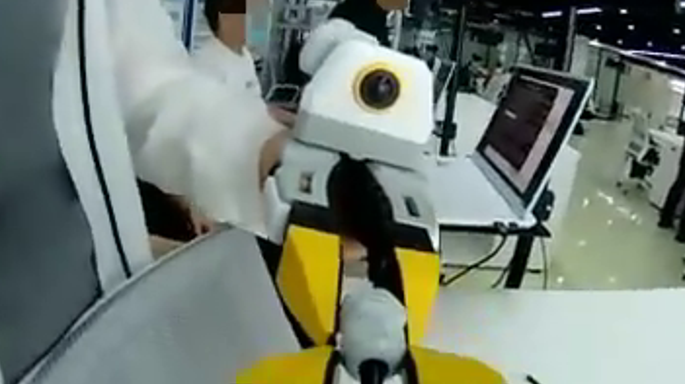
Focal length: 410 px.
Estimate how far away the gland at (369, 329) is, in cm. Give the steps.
Physical span ≈ 2.0 cm
Edges: (340, 328), (405, 331)
Span in pixels = sqrt((405 - 340)^2 + (331 - 328)^2) = 65 px
Distance from the camera = focal length * physical span / span in pixels = 410 * 2.0 / 65 = 12.6 cm
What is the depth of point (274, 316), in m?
0.380
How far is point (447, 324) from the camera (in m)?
0.584
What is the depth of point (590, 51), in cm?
522.9
